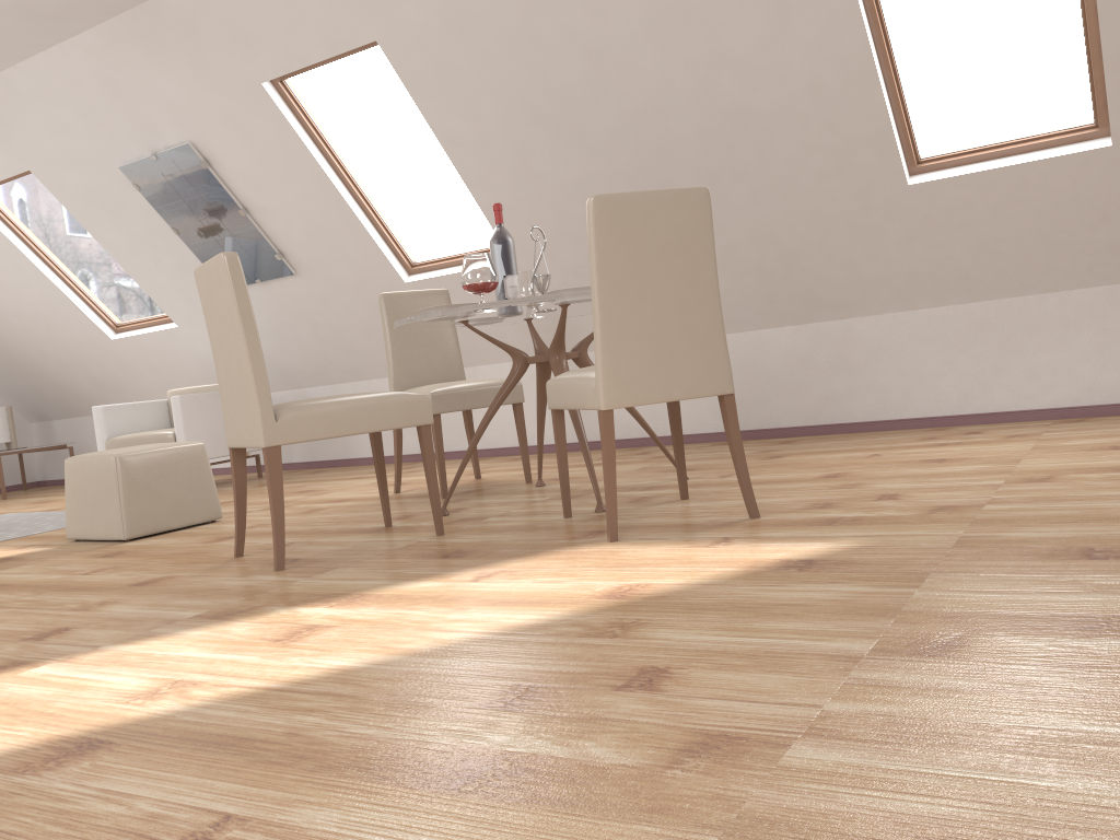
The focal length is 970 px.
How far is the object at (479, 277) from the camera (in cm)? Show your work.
Edges: (482, 252), (482, 302)
True size ≈ 17.7 cm
Apparent size = 302 − 252 = 50 px
Distance from the camera = focal length × true size / apparent size = 970 × 17.7 / 50 = 343.4 cm
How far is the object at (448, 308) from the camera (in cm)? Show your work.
Edges: (416, 312), (481, 307)
True size ≈ 24.2 cm
Apparent size = √((481 − 416)² + (312 − 307)²) = 65 px
Distance from the camera = focal length × true size / apparent size = 970 × 24.2 / 65 = 361.1 cm
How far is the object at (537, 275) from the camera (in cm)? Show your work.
Edges: (538, 226), (540, 294)
True size ≈ 27.1 cm
Apparent size = √((540 − 538)² + (294 − 226)²) = 68 px
Distance from the camera = focal length × true size / apparent size = 970 × 27.1 / 68 = 386.6 cm
